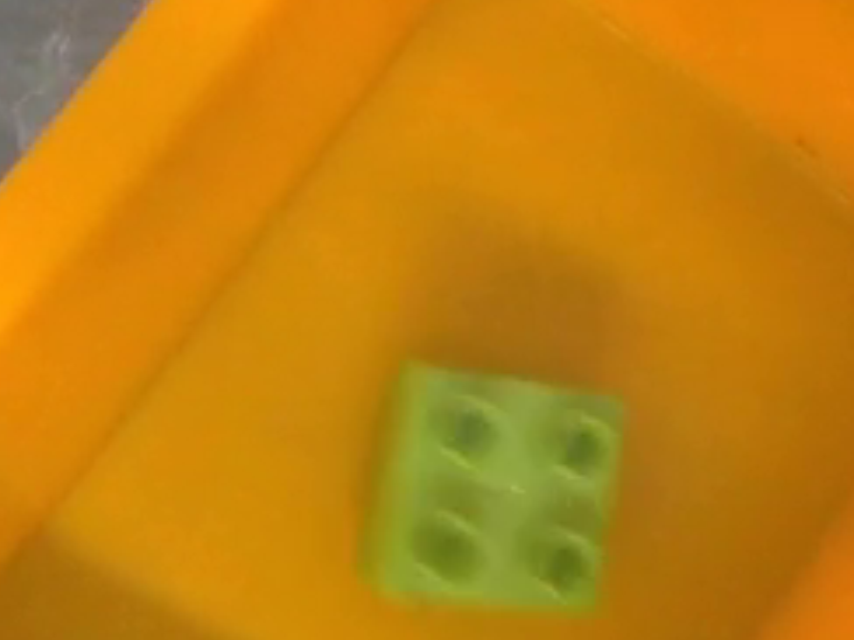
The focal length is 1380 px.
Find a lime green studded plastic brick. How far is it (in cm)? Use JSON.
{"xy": [498, 477], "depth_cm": 18.9}
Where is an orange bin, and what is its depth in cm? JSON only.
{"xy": [568, 71], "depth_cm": 22.0}
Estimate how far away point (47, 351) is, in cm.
14.8
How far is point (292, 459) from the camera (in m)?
0.208
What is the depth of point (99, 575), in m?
0.202
